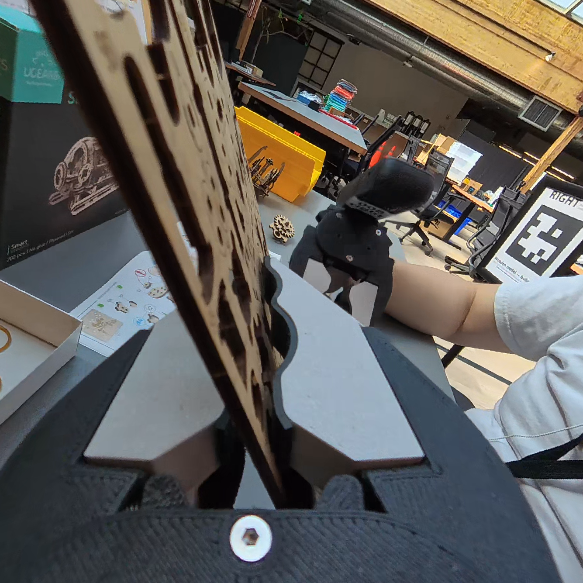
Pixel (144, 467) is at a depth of 6.1 cm.
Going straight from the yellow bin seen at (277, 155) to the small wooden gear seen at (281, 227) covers 23.5 cm.
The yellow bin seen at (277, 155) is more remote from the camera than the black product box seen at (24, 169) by 50.0 cm.
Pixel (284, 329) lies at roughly 10.0 cm from the camera.
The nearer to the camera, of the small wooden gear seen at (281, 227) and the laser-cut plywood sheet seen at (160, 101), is the laser-cut plywood sheet.
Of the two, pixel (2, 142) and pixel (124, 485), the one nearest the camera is pixel (124, 485).
